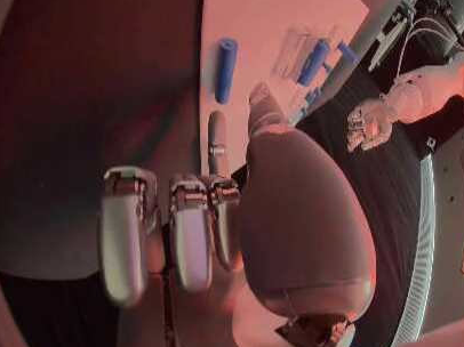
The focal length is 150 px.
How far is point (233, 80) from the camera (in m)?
0.154
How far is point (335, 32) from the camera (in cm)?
19.5
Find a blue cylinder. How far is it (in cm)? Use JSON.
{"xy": [228, 46], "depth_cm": 10.3}
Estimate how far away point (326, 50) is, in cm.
16.7
